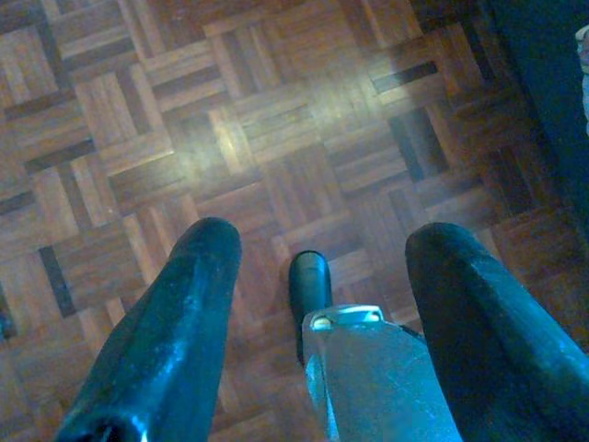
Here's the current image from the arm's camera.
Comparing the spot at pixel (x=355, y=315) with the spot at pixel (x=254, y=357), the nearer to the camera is the spot at pixel (x=355, y=315).
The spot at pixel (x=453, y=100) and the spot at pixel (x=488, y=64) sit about 0.10 meters from each other.
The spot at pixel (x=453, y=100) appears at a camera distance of 0.69 meters.
